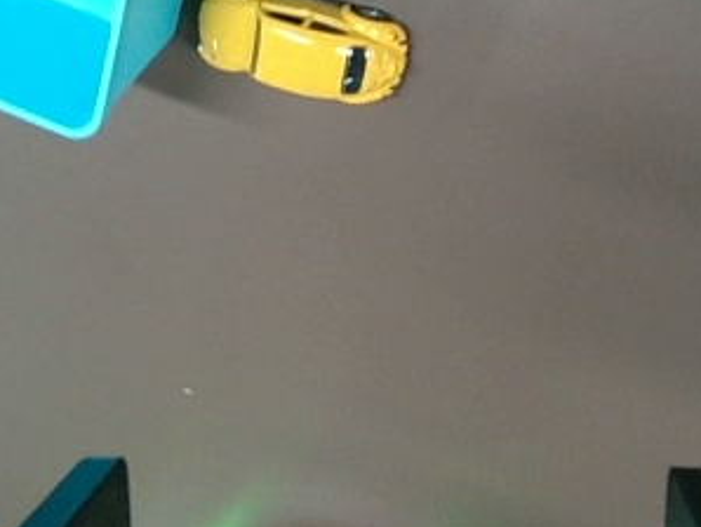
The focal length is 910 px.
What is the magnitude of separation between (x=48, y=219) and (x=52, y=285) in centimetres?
4.8

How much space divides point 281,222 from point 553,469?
0.23 metres

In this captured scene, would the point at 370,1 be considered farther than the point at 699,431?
No

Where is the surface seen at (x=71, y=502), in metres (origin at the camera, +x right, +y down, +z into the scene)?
(-0.040, 0.034, 0.141)

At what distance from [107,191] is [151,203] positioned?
0.03 m

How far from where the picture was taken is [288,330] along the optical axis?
57.2cm

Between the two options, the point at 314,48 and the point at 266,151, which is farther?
the point at 266,151

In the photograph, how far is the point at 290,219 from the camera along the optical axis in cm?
53.0

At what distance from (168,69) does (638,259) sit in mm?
276

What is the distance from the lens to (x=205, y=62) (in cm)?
48.9

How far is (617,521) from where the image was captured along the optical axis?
1.955ft

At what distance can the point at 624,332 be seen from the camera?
0.52 metres

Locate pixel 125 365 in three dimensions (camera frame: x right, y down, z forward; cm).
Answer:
(-14.3, 6.4, 61.7)

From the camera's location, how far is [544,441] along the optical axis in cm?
57.4

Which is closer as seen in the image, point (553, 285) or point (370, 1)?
point (370, 1)

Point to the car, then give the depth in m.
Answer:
(309, 45), 0.434 m

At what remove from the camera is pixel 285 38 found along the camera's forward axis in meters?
0.43

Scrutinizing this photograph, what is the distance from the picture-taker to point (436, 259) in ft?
1.71
